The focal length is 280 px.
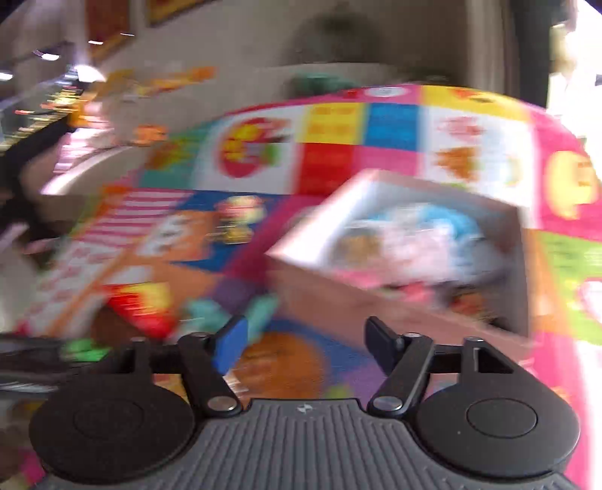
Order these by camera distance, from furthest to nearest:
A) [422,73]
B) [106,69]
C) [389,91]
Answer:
[106,69] > [422,73] > [389,91]

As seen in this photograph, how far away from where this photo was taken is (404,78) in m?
0.805

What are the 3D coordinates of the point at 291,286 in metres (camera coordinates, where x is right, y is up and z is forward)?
(-0.010, -0.024, 0.217)

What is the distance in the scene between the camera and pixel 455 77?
0.738 meters

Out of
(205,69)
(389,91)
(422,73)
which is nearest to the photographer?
(389,91)

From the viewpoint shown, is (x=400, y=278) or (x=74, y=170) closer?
(x=400, y=278)

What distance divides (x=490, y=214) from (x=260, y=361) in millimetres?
285

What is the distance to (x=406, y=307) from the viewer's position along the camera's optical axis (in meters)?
0.162

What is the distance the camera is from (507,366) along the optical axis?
6.4 centimetres

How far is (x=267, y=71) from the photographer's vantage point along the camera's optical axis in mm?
984

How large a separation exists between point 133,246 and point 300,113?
13.82 inches

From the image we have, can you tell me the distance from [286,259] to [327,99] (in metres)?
0.381

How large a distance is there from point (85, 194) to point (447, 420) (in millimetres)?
1389

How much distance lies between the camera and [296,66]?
0.943m

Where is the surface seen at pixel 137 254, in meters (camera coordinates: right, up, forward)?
(-0.237, 0.002, 0.347)

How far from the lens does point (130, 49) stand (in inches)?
50.44

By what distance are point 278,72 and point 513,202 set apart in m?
1.015

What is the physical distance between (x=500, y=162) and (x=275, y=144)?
14.48 inches

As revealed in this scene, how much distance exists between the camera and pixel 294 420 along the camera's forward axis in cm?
5.2

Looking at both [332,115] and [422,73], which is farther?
[422,73]

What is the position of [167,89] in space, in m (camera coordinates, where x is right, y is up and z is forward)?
(-0.790, 0.946, 1.265)

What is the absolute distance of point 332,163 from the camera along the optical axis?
41.7 cm

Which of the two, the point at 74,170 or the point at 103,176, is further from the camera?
the point at 74,170
